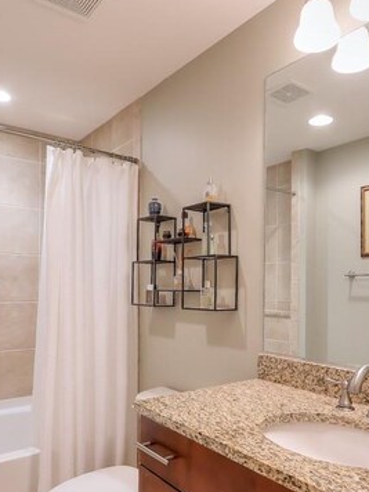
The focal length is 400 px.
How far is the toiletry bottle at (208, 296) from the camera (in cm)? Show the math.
Endpoints: (208, 280), (208, 309)
Physical span ≈ 13.9 cm
Apparent span = 309 - 280 = 29 px
Distance from the camera = focal length × physical span / apparent span = 400 × 13.9 / 29 = 191.7 cm
